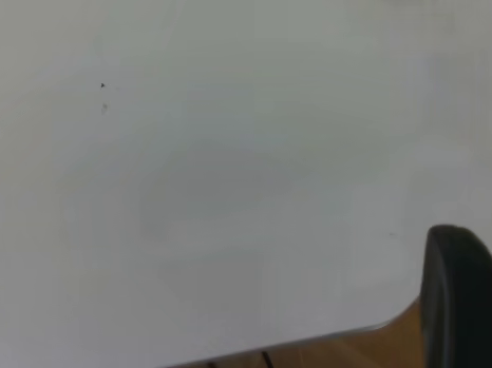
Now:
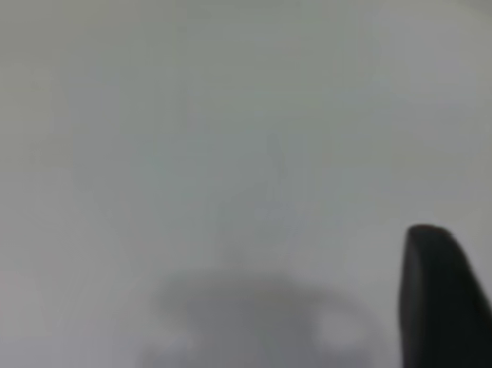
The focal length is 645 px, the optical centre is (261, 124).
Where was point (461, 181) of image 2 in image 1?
[375, 137]
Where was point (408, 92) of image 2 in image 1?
[316, 64]
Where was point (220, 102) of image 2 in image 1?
[136, 89]
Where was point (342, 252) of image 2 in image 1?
[265, 213]
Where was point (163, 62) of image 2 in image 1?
[79, 59]
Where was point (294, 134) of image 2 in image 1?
[210, 110]
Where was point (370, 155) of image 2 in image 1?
[285, 122]
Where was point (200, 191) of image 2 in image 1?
[118, 171]
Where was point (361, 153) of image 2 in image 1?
[277, 121]
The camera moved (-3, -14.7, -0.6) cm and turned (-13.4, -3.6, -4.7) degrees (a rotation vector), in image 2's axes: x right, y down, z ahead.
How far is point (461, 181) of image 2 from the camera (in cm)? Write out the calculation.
Same point in image 1: (375, 137)
Lens distortion: small
With the camera's turn undone = (375, 137) rotated by (13.4, 3.6, 4.7) degrees = (425, -5)
Parallax in y = -5 - 181 = -186 px
Pixels from centre = -5 - 124 = -129 px
Depth = (focal length * move down - pixels from centre * move ahead) / parallax = (645 * (-14.7) - (-129) * (-0.6)) / (-186) = (-9481.5 - 77.4) / (-186) = -9558.9 / (-186) = 51.4 cm
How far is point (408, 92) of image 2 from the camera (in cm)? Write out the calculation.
Same point in image 1: (316, 64)
Lens distortion: small
With the camera's turn undone = (316, 64) rotated by (13.4, 3.6, 4.7) degrees = (373, -89)
Parallax in y = -89 - 92 = -181 px
Pixels from centre = -89 - 124 = -213 px
Depth = (focal length * move down - pixels from centre * move ahead) / parallax = (645 * (-14.7) - (-213) * (-0.6)) / (-181) = (-9481.5 - 127.8) / (-181) = -9609.3 / (-181) = 53.1 cm
